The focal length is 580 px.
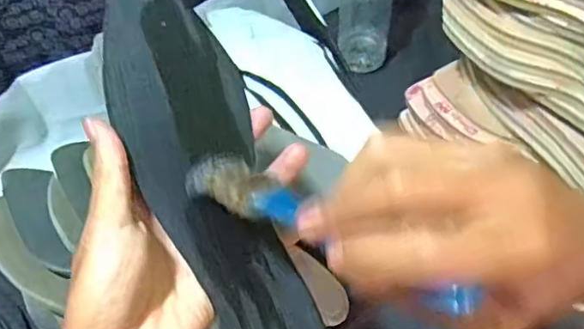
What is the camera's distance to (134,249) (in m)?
0.266

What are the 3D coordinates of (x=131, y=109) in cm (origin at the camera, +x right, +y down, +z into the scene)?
(-8.0, -2.7, 29.5)

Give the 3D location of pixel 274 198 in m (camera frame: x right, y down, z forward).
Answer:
(-0.008, 0.016, 0.269)

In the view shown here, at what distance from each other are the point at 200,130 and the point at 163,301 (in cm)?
9.1

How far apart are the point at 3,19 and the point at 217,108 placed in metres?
0.494

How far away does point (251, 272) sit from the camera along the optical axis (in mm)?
314

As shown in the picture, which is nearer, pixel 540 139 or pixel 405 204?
pixel 405 204

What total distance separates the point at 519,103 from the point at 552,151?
0.157 ft

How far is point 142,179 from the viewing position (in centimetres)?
29.5

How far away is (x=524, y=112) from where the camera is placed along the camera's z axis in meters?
0.477

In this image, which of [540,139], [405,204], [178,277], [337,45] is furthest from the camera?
[337,45]

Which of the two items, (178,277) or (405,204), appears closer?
(405,204)

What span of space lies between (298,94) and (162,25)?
272 mm

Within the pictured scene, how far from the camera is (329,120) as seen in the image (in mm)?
552

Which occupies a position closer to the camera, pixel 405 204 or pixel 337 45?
pixel 405 204

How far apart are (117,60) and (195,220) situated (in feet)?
0.292

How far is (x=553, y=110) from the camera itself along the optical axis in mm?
446

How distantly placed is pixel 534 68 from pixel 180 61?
27.2cm

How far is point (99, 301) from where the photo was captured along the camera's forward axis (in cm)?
25.4

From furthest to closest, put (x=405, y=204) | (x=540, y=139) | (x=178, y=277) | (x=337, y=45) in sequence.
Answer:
(x=337, y=45) > (x=540, y=139) > (x=178, y=277) > (x=405, y=204)

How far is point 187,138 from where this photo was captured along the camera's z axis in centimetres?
30.9

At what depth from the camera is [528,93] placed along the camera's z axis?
0.455 metres

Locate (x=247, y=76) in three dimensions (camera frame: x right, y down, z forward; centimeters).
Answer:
(-4.5, -8.8, 60.0)
